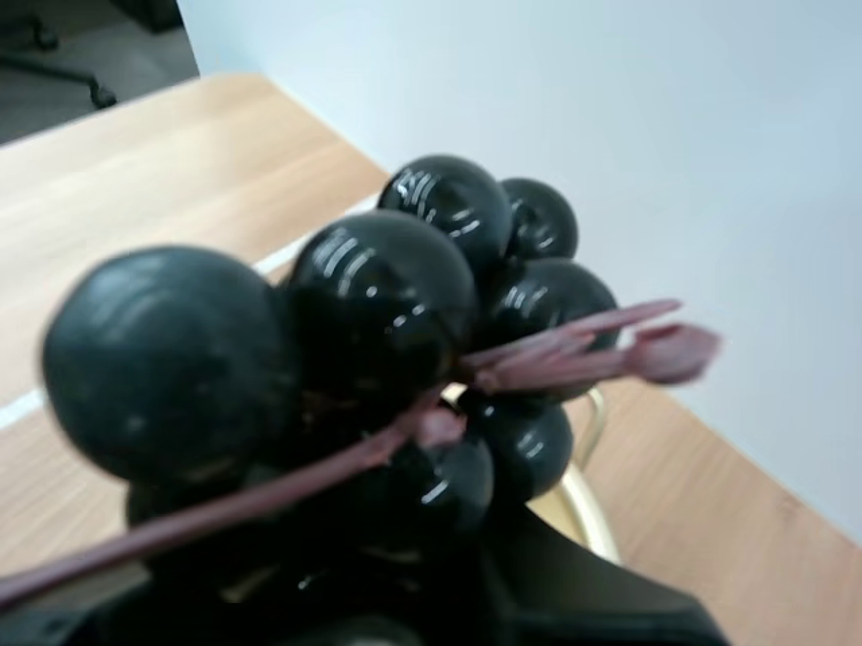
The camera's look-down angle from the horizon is 53°.
